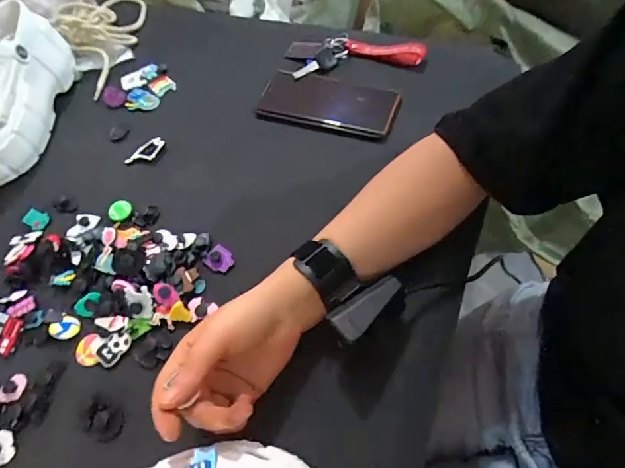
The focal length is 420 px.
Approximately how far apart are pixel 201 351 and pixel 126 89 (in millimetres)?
425

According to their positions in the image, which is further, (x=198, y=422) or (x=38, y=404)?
(x=38, y=404)

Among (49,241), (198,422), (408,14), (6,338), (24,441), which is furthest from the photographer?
(408,14)

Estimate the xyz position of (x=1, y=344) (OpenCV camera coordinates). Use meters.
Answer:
(-0.282, 0.100, 0.386)

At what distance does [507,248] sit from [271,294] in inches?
24.09

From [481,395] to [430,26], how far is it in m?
0.781

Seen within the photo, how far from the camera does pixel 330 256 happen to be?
33.7cm

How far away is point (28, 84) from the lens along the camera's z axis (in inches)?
19.74

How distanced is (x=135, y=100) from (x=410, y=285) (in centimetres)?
41.9

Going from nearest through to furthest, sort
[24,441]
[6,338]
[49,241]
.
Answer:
[24,441] → [6,338] → [49,241]

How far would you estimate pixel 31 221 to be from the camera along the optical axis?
45.8cm

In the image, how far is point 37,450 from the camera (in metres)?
0.352

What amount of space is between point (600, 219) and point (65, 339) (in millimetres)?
497

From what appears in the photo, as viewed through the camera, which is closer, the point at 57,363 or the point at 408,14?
the point at 57,363

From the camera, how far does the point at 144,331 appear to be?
1.248 feet

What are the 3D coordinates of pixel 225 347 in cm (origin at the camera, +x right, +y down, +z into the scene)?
(-5.9, 7.7, 28.9)

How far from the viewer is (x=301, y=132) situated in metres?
0.488

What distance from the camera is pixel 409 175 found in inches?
14.71

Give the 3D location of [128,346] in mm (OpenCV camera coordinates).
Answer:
(-163, 100, 377)

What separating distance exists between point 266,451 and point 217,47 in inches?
21.18

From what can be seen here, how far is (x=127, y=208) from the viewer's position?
0.449 metres

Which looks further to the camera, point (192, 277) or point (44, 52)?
point (44, 52)

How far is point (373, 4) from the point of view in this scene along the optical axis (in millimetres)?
682
